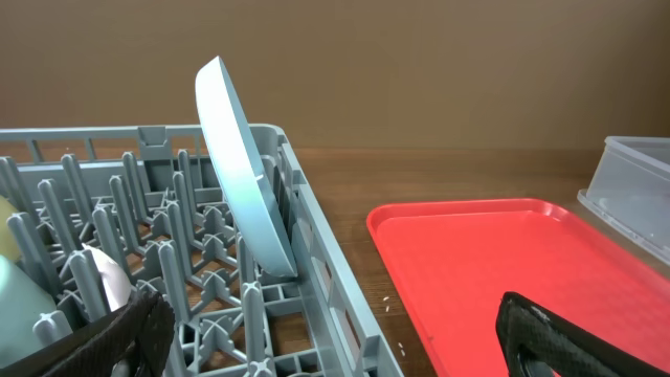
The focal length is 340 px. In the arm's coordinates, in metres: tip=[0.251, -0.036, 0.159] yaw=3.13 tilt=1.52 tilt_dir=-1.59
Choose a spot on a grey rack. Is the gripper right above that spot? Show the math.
Grey rack: pixel (85, 200)
Where the gripper would land: below the image
Gap right in the image ≈ -0.252 m
Gap up in the image ≈ 0.234 m
Image right, in the arm's axes = (cos(yaw), sin(yaw)) = (cos(3.13), sin(3.13)) = (-1.000, 0.012)
Image up, in the arm's axes = (-sin(yaw), cos(yaw)) = (-0.012, -1.000)
Move = gap right · image right + gap up · image up = -0.252 · (-1.000, 0.012) + 0.234 · (-0.012, -1.000) = (0.249, -0.237) m
New position = tip + move = (0.251, -0.036) + (0.249, -0.237) = (0.500, -0.273) m
Distance to move = √(0.249² + (-0.237)²) = 0.344 m
Lined up (within 0.02 m)? 0.344 ≥ 0.02, so no
